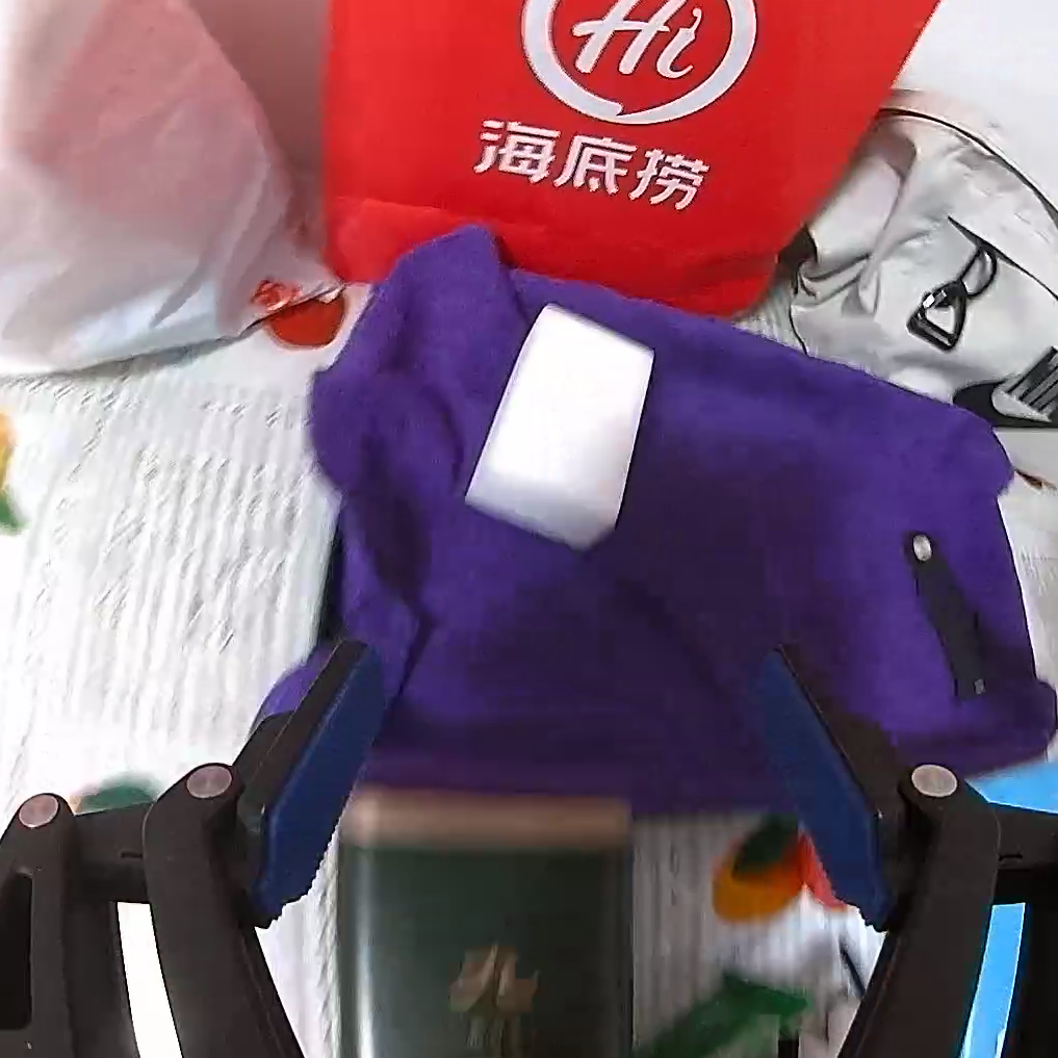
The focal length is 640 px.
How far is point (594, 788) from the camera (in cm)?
16.9
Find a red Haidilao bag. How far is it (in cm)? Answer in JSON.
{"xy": [630, 5], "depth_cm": 17.8}
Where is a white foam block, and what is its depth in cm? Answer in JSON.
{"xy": [556, 456], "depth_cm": 22.1}
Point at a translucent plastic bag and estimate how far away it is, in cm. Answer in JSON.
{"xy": [63, 198], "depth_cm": 13.5}
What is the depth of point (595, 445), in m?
0.229
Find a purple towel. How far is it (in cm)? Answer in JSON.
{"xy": [786, 480], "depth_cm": 30.3}
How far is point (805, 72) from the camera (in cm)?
20.3
